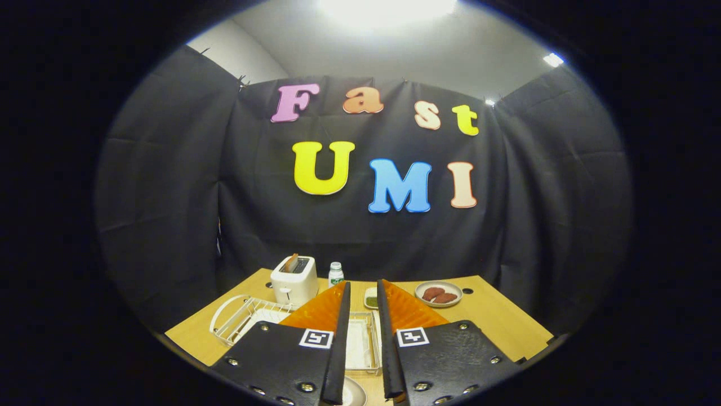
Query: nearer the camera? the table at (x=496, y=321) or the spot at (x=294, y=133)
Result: the table at (x=496, y=321)
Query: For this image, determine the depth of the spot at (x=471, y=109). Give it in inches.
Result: 38.6 inches
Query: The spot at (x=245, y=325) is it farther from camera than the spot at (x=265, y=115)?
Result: no
